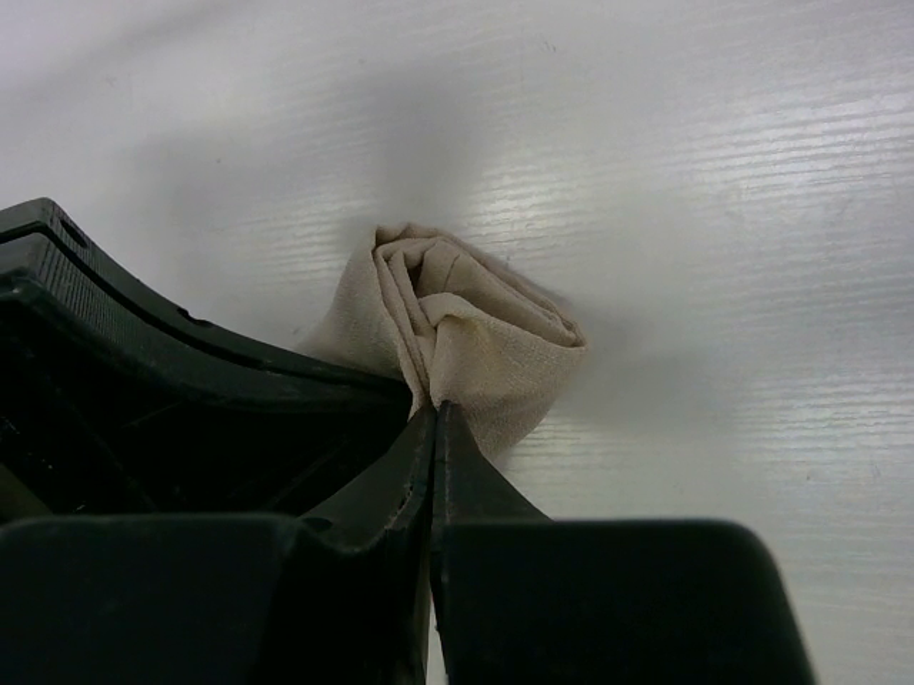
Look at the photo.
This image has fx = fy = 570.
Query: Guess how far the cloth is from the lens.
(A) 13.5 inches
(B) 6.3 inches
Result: (B) 6.3 inches
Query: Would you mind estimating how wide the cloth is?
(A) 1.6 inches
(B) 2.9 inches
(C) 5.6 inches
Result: (B) 2.9 inches
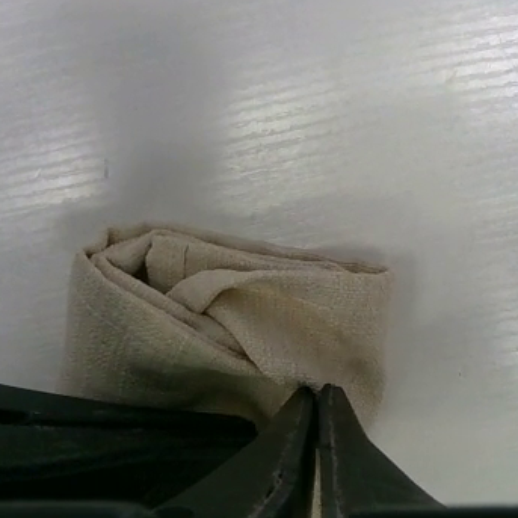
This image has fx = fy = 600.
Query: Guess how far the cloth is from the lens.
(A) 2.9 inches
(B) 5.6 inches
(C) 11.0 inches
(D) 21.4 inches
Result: (B) 5.6 inches
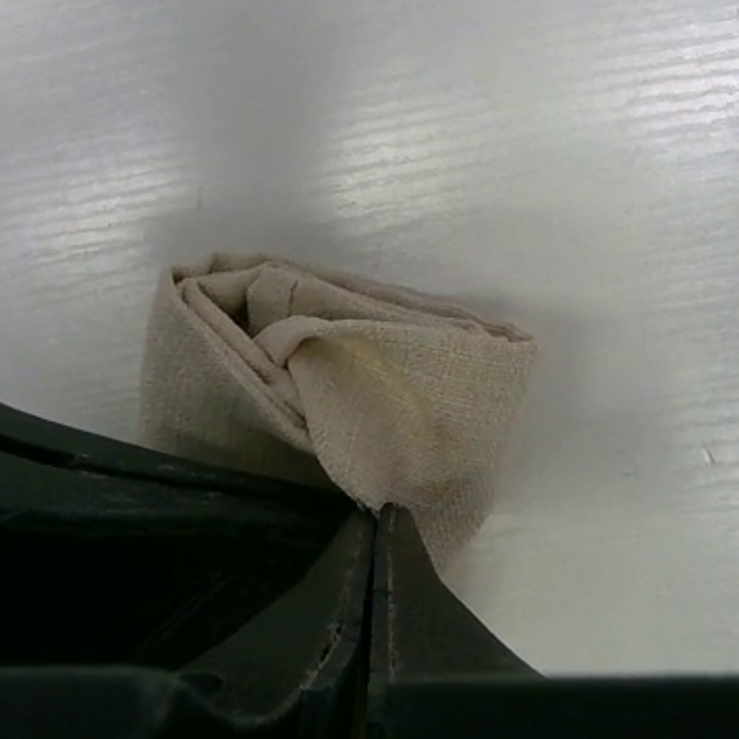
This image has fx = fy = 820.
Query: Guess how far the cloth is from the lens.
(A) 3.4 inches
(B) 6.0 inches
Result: (B) 6.0 inches
